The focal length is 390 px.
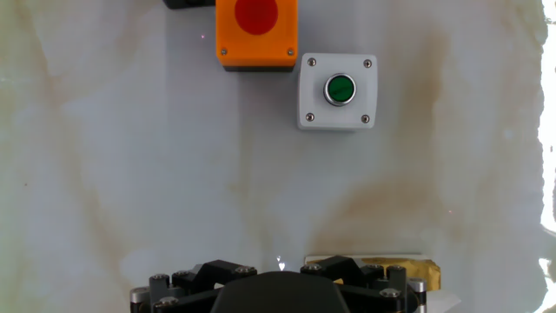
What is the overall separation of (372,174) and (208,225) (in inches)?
7.74

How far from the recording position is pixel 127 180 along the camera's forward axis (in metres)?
0.445

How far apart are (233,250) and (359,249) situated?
14.4 centimetres

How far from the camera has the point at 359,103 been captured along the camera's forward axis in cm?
37.4

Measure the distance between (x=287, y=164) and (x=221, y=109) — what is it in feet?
0.320

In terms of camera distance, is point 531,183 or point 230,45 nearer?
point 230,45

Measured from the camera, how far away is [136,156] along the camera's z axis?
0.445 m

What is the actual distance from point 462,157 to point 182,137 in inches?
12.59

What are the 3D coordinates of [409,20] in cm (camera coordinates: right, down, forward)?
(14.6, -16.1, 44.8)

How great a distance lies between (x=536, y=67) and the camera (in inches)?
17.73

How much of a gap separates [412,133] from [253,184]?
191 millimetres

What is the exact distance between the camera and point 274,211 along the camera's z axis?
0.448 meters

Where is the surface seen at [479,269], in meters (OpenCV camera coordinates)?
(0.227, 0.124, 0.453)

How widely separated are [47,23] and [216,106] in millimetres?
210

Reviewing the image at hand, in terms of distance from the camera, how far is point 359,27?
447 mm

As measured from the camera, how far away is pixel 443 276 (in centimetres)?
45.3

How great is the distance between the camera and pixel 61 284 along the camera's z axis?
0.445 metres

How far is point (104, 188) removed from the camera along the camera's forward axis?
44.4 cm

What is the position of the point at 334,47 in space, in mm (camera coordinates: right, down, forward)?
(61, -130, 447)

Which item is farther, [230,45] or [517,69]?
[517,69]
